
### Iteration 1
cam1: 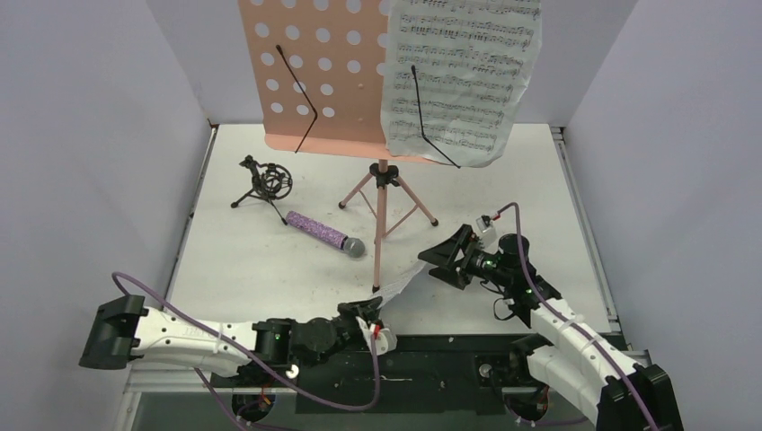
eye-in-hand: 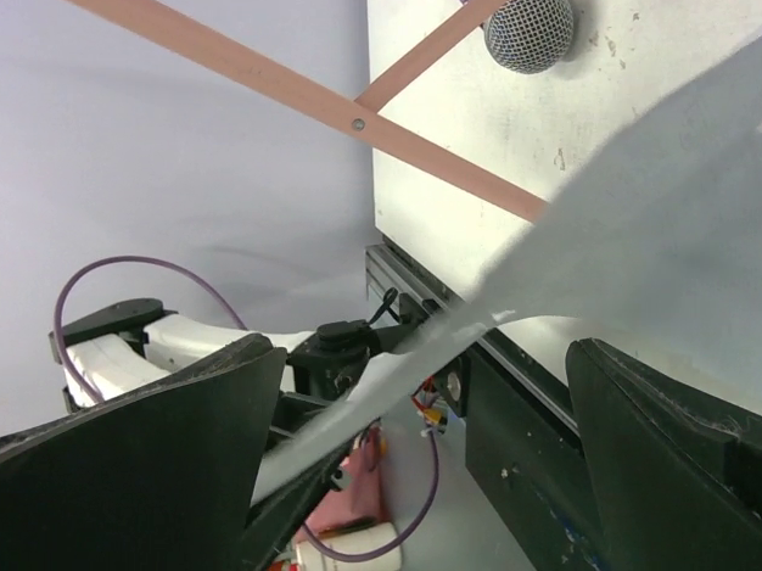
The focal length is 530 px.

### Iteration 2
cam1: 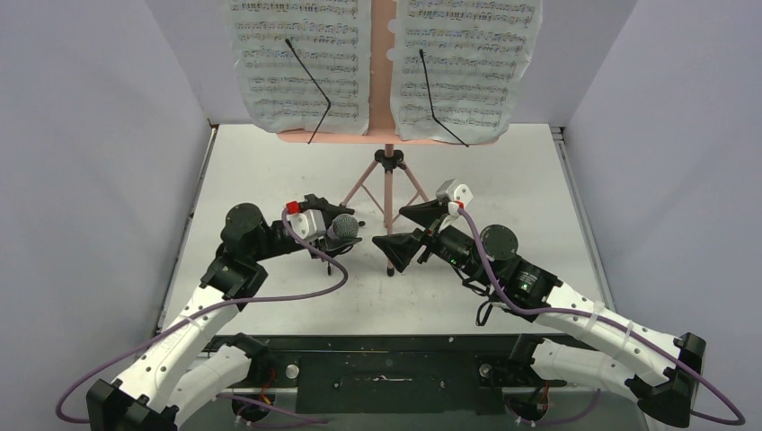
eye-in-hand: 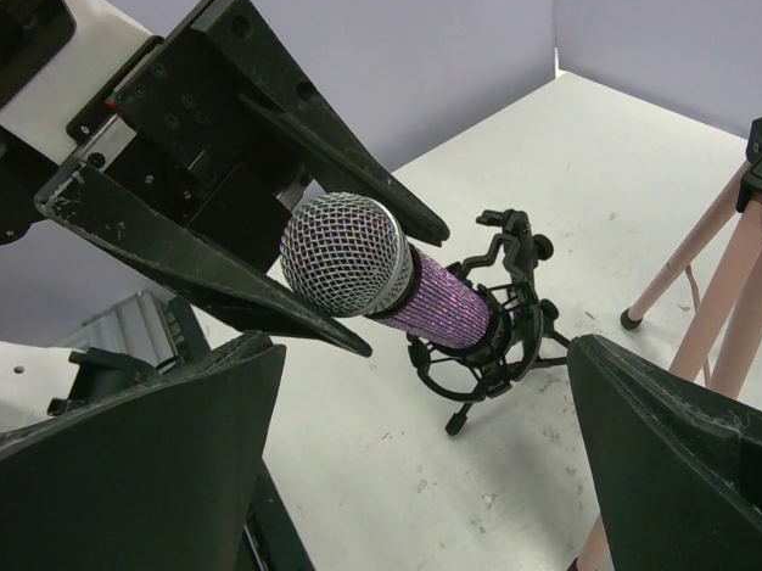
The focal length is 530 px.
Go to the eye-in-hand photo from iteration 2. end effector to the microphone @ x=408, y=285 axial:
6.1 centimetres.
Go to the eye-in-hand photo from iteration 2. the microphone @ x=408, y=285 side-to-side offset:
0.7 centimetres left.
